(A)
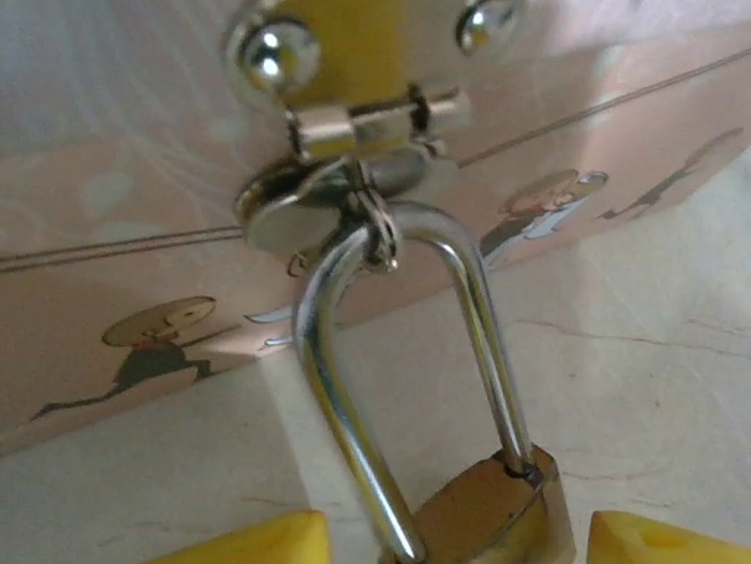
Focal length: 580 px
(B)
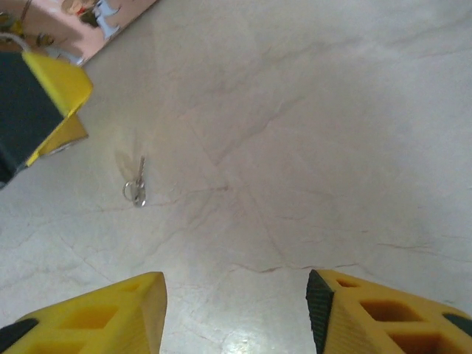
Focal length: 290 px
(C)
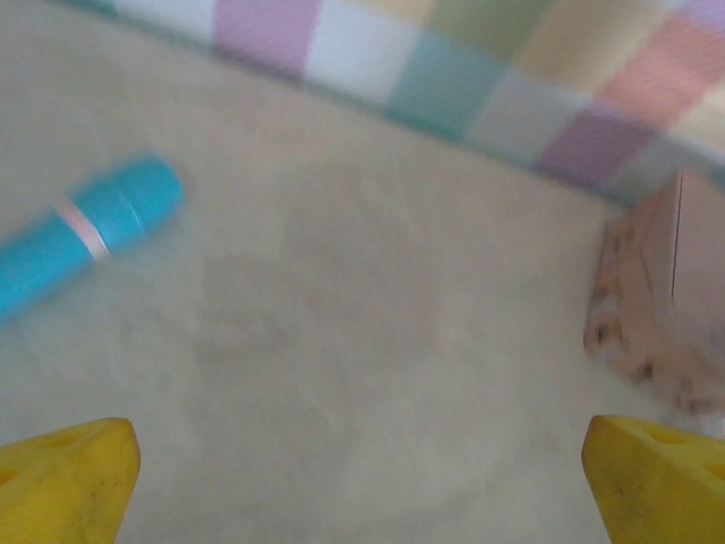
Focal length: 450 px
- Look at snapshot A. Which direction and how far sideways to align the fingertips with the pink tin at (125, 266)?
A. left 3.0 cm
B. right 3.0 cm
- A.
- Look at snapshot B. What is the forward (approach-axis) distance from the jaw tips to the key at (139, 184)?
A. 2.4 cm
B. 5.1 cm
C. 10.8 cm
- C.
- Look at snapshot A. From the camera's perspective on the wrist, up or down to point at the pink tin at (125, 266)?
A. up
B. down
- A.
